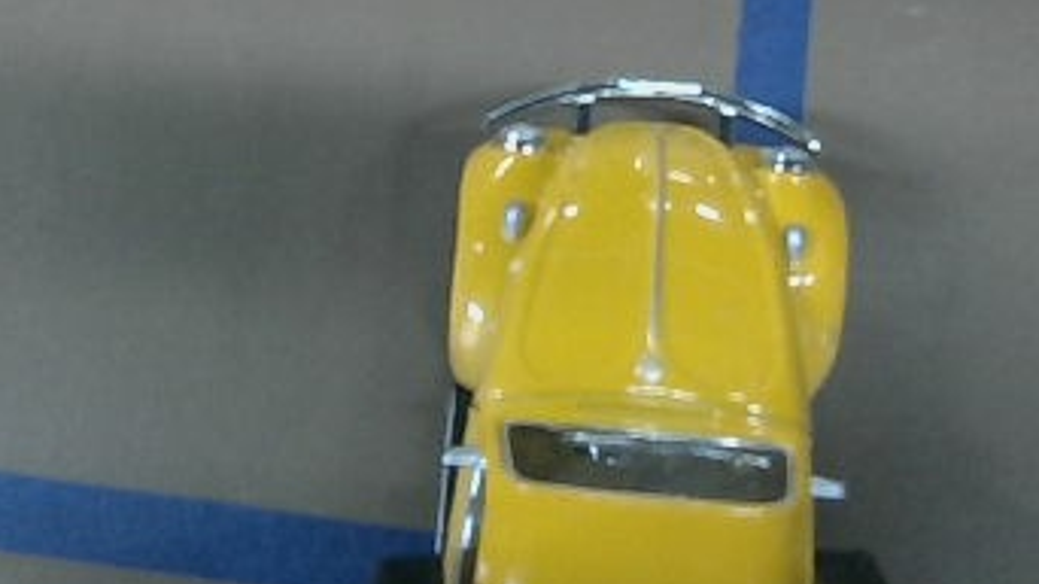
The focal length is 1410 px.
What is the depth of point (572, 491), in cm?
14.3
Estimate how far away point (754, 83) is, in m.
0.206
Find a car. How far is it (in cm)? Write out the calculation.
Position in the image: (648, 384)
Edges: (444, 469), (808, 490)
Size in the image = sqrt((808 - 444)^2 + (490 - 469)^2) = 365 px
True size: about 3.9 cm
Distance from the camera = focal length * true size / size in the image = 1410 * 3.9 / 365 = 15.1 cm
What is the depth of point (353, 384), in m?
0.197
